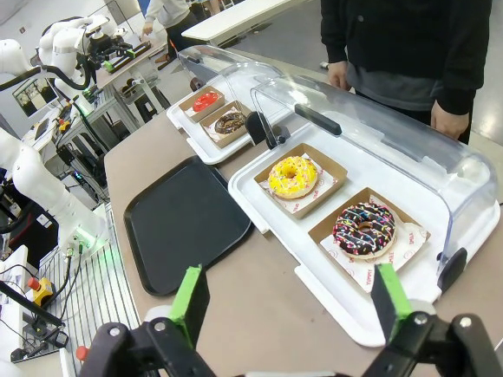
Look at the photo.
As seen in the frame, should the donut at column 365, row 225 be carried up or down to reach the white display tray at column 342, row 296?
down
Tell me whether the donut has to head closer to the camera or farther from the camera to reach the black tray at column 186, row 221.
farther
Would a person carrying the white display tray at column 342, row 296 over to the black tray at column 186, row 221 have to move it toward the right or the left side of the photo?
left
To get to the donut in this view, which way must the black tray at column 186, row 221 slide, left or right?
right
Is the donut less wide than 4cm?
no
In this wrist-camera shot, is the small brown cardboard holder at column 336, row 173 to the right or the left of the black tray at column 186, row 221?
right
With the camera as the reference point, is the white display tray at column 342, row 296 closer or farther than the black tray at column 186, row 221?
closer
